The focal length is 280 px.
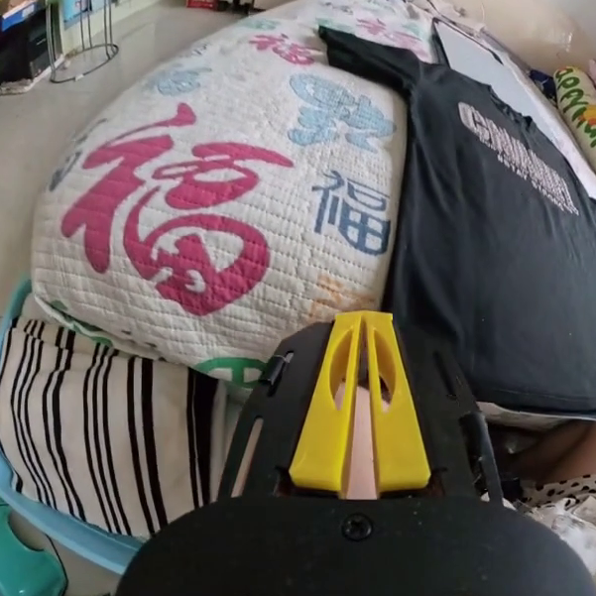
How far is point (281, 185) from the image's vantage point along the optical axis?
0.954 feet

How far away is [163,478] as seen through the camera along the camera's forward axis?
39.0 cm

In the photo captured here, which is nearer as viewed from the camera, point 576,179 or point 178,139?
point 178,139

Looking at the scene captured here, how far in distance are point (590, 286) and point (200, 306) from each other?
757 millimetres

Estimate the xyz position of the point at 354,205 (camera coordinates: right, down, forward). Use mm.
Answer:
(63, -109, 311)

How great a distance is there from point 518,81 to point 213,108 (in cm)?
182.4

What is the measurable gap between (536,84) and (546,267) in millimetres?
2379

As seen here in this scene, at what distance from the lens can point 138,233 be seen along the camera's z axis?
0.25 meters

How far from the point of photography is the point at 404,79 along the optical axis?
427mm

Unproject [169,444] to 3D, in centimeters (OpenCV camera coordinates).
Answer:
(-22.1, 22.9, 39.9)

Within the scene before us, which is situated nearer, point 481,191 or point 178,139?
point 178,139

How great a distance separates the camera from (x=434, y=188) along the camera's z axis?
355mm

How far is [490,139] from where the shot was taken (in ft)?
1.52

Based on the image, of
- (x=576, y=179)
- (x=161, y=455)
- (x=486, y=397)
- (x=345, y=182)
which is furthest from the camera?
(x=576, y=179)

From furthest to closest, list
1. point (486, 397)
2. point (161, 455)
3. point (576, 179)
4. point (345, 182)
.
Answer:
1. point (576, 179)
2. point (161, 455)
3. point (345, 182)
4. point (486, 397)

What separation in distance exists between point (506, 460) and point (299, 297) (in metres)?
0.94

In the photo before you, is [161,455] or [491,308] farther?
[161,455]

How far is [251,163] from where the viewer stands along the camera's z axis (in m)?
0.29

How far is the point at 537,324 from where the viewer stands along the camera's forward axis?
308 millimetres

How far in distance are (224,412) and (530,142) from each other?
3.436 feet

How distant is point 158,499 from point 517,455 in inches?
39.20

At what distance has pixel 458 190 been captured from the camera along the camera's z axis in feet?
1.21

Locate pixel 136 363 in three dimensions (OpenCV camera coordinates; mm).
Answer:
(-256, 96, 398)
